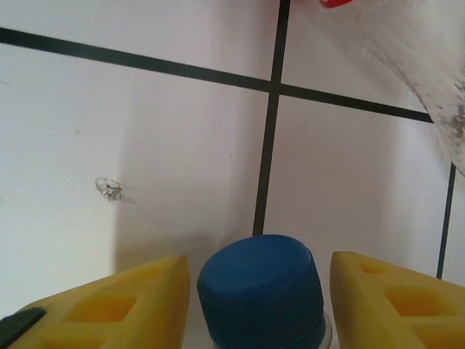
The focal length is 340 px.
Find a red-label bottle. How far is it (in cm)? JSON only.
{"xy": [407, 21], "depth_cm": 14.1}
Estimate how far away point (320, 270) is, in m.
0.131
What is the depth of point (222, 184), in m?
0.111
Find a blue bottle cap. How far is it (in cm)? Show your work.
Pixel: (261, 287)
Edge pixels: (197, 291), (321, 291)
Size in the image = 321 - 197 = 124 px
True size ≈ 2.9 cm
Depth = focal length × true size / size in the image = 340 × 2.9 / 124 = 8.0 cm
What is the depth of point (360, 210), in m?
0.137
